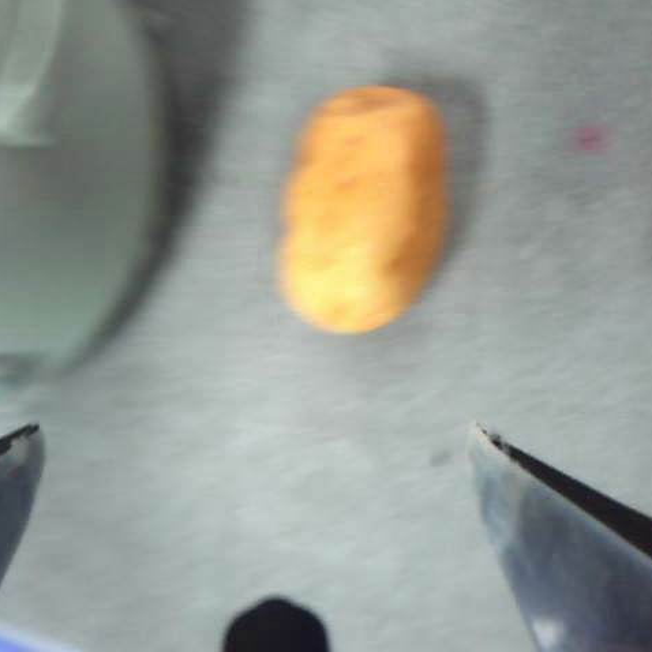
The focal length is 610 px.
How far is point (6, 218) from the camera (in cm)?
23.1
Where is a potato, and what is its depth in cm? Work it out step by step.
Pixel: (364, 194)
Edge pixels: (356, 332), (374, 85)
Size in the image = sqrt((374 - 356)^2 + (332 - 85)^2) = 248 px
Real size ≈ 9.4 cm
Depth = focal length * real size / size in the image = 610 * 9.4 / 248 = 23.1 cm
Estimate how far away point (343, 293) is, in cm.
23.1
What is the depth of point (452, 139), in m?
0.26
